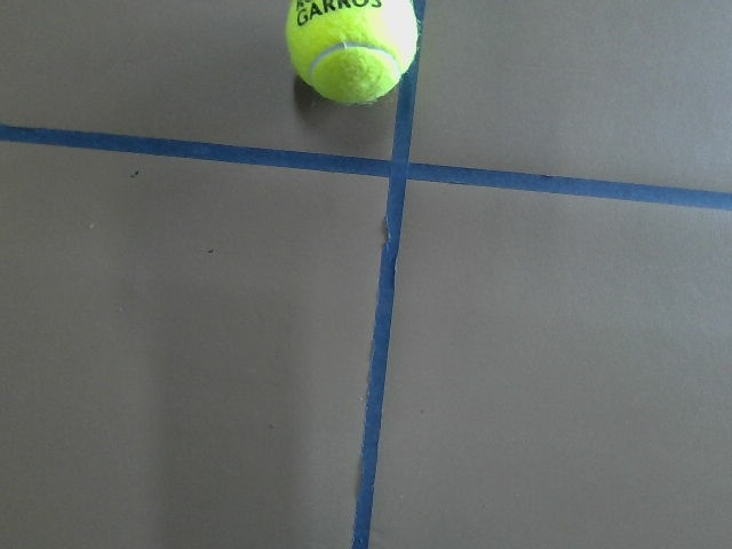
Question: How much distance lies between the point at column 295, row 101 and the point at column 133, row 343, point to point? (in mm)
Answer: 180 mm

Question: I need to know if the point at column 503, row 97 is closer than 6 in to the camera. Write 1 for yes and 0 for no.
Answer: 0

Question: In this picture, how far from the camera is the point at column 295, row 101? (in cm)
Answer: 31.8 cm

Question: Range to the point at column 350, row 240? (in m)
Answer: 0.323 m

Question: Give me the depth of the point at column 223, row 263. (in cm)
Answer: 32.5 cm

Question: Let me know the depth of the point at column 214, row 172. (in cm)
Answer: 32.1 cm

